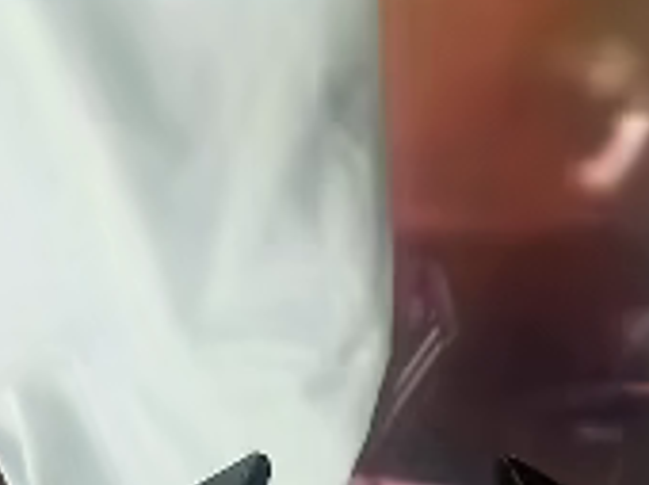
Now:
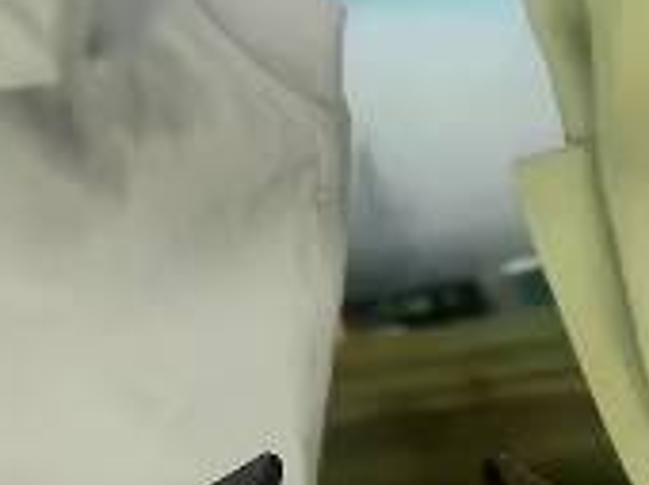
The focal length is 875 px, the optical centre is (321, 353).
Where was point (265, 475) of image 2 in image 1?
on the gripper
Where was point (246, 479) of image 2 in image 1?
on the gripper
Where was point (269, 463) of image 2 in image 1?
on the gripper
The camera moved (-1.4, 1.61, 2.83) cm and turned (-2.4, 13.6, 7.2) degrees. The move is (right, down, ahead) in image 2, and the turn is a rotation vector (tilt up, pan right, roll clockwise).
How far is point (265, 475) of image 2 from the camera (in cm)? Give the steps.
Match in image 1: it moves with the camera, so can't triangulate
Estimated depth ≈ 15.5 cm
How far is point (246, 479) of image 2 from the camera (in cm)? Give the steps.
Match in image 1: it moves with the camera, so can't triangulate
Estimated depth ≈ 15.2 cm
